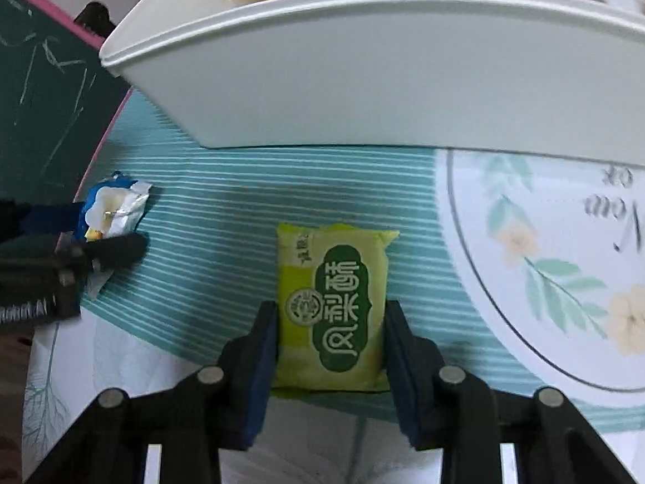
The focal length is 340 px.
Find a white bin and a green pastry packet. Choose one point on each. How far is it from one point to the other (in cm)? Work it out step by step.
White bin: at (384, 88), depth ~ 12.1 cm
Green pastry packet: at (330, 311), depth ~ 10.9 cm
Gap across the image ~ 8.2 cm
Depth gap = 12.1 - 10.9 = 1.2 cm
Distance = sqrt(gap across the image**2 + depth gap**2) = sqrt(8.2**2 + 1.2**2) = 8.3 cm
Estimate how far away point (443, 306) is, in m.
0.124
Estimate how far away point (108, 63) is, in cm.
11.8
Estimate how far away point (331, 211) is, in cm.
15.4
